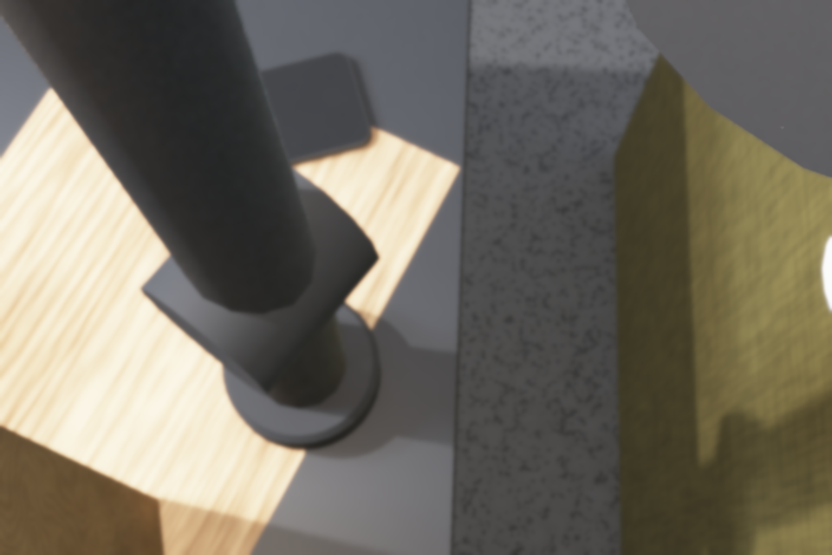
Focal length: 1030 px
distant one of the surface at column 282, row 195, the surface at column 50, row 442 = the surface at column 50, row 442
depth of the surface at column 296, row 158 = 68.2 centimetres
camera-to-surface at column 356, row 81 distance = 70.1 centimetres
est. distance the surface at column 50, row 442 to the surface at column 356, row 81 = 30.5 centimetres
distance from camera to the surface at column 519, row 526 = 127.6 centimetres
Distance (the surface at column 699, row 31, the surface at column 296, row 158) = 55.6 centimetres
